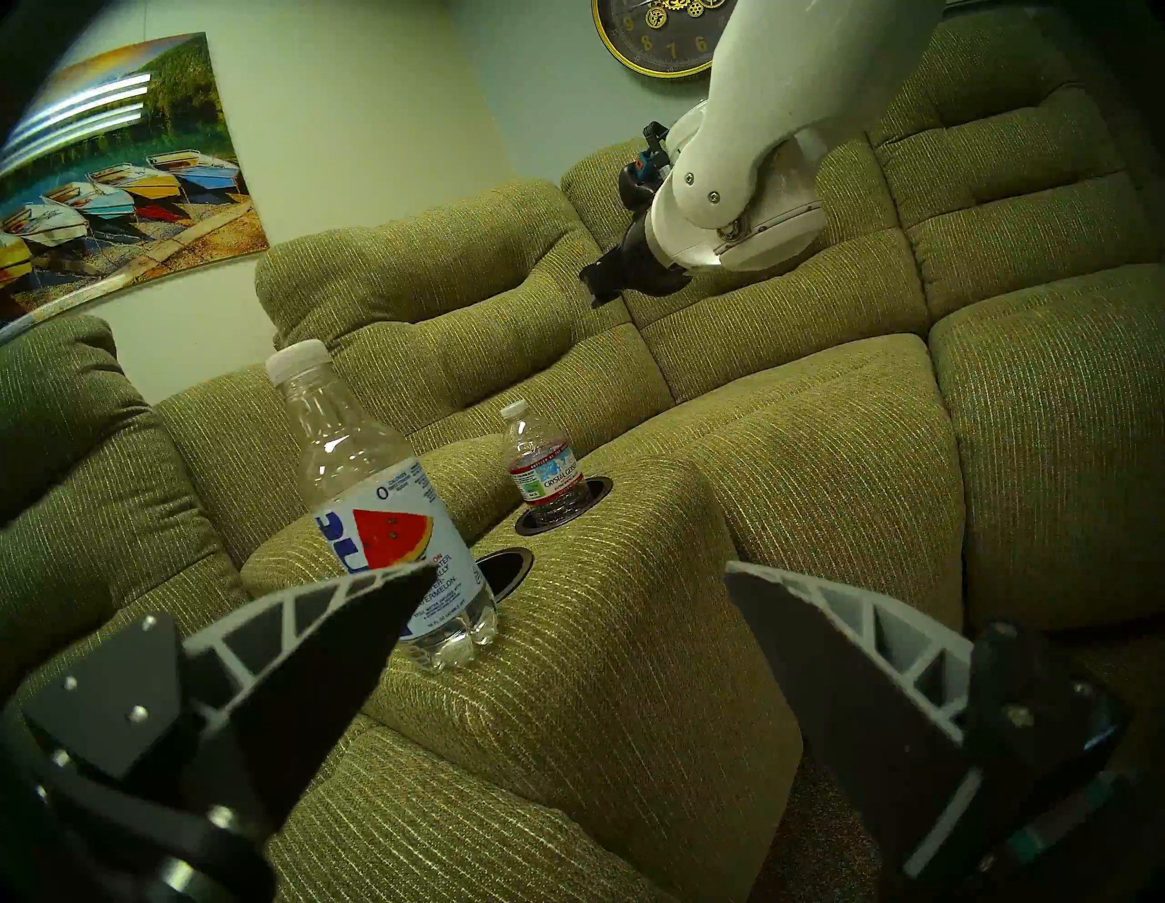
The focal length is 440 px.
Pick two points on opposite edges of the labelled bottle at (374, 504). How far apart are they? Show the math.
Real size: about 20.8 cm
Edges: (286, 348), (464, 663)
Size in pixels = sqrt((464 - 286)^2 + (663 - 348)^2) = 362 px
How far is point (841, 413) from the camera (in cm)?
51.6
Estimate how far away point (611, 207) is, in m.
1.007
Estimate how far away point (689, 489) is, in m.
0.416
